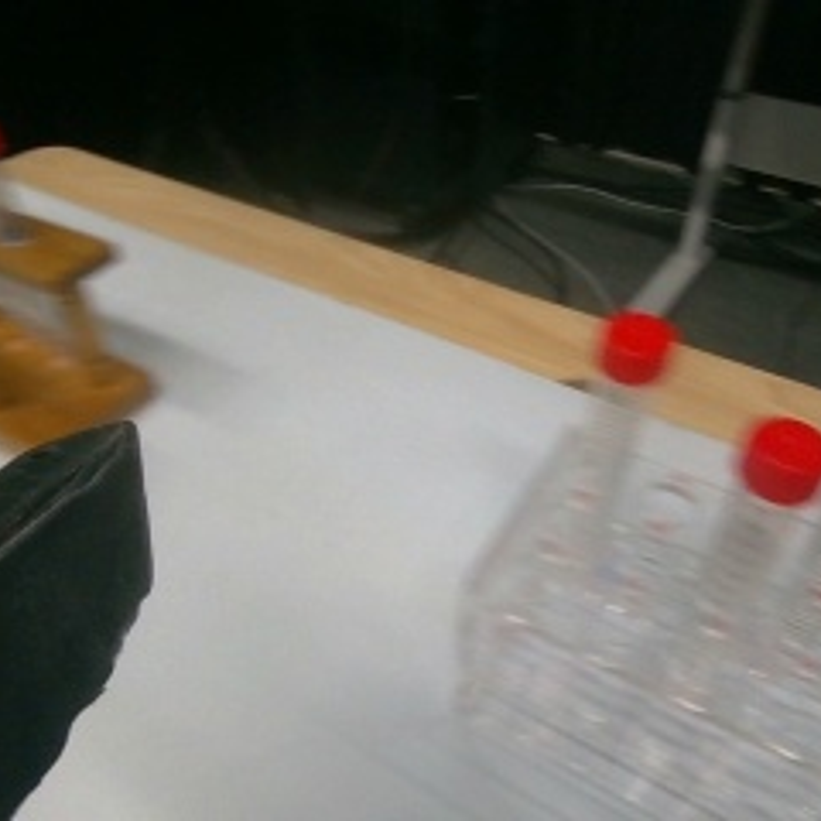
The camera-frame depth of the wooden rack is 0.359 meters.
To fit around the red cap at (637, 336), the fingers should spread 0.017 meters.
